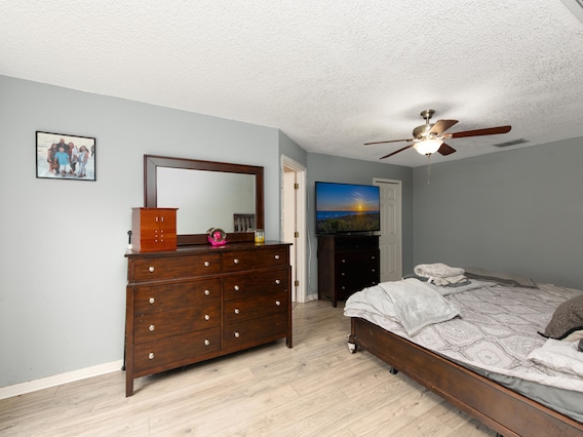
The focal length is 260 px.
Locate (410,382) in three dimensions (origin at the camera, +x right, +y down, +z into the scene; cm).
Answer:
(95, 131, 205)

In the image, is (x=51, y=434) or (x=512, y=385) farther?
(x=51, y=434)

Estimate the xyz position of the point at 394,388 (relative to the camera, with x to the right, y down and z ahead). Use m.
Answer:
(0.79, 1.30, 1.97)

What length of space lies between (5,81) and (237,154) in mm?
1764

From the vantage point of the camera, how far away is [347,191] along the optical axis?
4222mm

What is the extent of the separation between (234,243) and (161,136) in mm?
1219

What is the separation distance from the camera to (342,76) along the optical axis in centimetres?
192

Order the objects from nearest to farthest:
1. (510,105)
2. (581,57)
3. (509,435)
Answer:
(509,435) < (581,57) < (510,105)

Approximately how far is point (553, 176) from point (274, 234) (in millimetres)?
3883

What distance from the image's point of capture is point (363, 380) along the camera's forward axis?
81.7 inches

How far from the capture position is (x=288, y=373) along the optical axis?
218cm

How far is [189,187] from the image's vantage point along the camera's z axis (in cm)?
256

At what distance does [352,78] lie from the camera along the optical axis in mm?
1944

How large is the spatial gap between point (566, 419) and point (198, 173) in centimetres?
298

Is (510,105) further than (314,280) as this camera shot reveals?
No

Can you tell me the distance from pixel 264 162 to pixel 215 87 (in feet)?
3.29

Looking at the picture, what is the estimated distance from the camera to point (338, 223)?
4.16 metres

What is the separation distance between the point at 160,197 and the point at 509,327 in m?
3.00

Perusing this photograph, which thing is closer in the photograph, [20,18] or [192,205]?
[20,18]

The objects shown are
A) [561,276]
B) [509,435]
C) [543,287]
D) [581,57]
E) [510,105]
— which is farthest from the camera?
[561,276]

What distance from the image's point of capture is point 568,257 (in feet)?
10.8

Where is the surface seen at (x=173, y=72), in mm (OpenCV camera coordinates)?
(-840, -1053, 1909)

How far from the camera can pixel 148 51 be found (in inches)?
65.9
